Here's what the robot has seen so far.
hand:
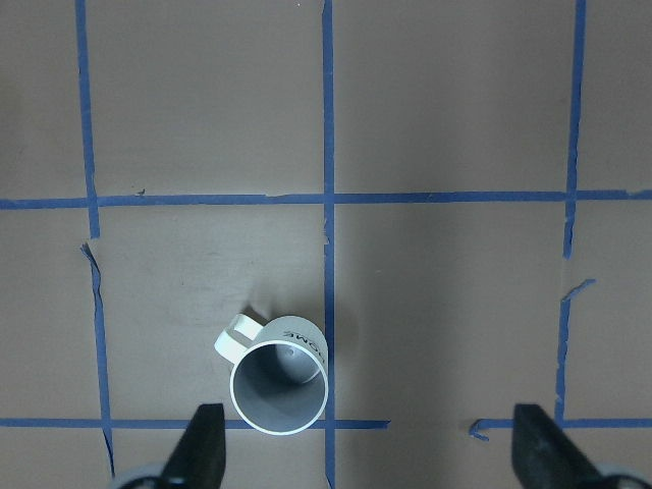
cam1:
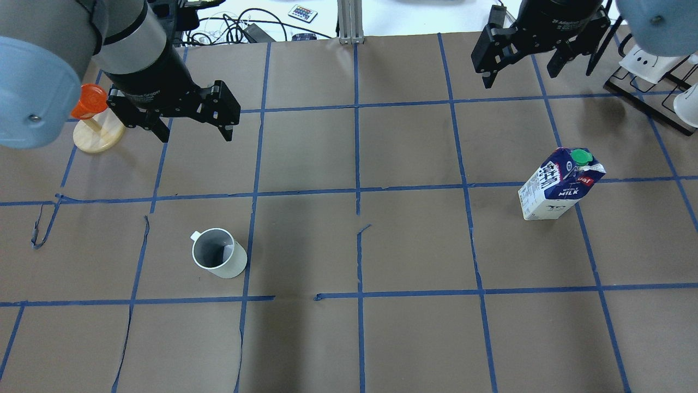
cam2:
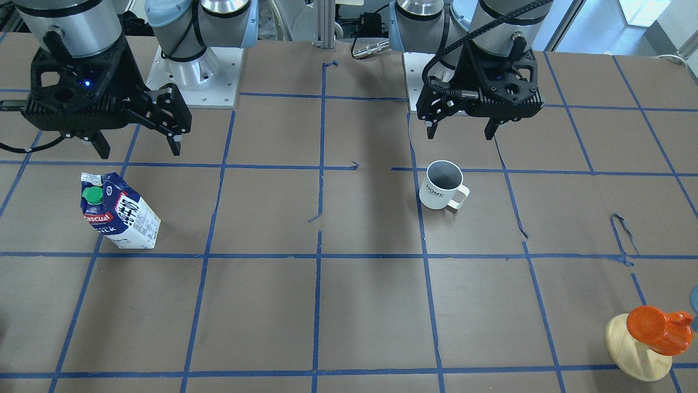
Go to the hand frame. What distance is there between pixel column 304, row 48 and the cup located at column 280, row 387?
My estimate is 34 centimetres.
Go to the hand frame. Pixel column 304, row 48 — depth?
Maybe 46 centimetres.
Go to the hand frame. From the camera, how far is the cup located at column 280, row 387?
It's 48 centimetres away.
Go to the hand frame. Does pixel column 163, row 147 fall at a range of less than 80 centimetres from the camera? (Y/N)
Y
